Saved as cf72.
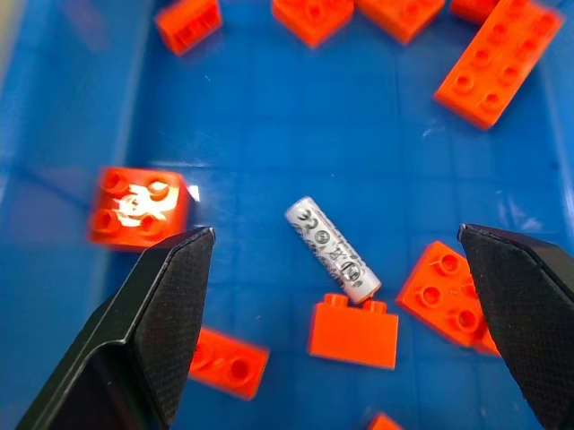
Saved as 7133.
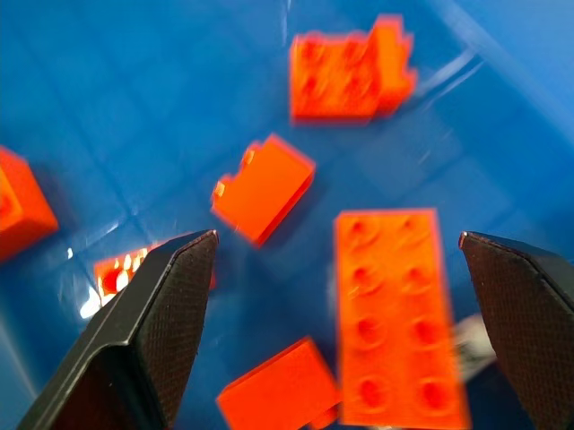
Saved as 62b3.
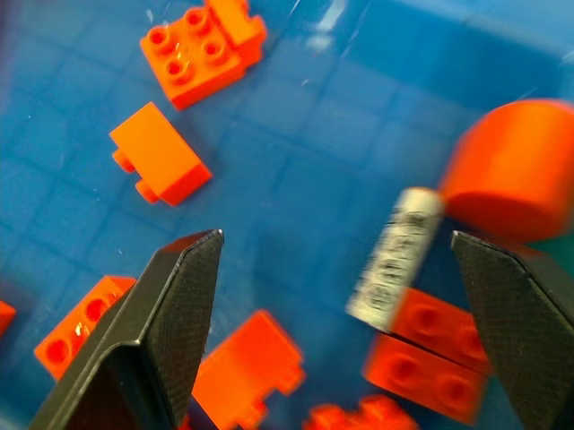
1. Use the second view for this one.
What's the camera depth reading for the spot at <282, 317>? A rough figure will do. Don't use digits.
Eleven centimetres
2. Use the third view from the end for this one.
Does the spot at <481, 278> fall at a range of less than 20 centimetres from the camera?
Yes
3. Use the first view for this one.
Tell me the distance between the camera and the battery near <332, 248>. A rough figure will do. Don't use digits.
Fifteen centimetres
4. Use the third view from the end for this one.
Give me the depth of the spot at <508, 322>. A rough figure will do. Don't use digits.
Eight centimetres
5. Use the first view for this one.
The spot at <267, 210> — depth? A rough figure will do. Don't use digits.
Sixteen centimetres
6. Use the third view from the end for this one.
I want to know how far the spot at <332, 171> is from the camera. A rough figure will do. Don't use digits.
Seventeen centimetres
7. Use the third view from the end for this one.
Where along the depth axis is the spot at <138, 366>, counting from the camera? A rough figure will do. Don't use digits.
Six centimetres
